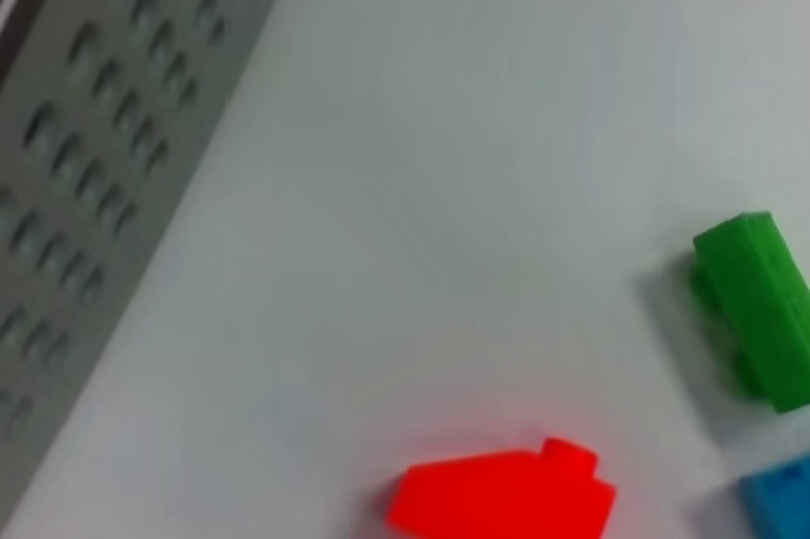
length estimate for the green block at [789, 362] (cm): 3.1
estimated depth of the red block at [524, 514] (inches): 7.3
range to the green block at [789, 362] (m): 0.186
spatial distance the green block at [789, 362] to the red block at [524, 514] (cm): 4.8
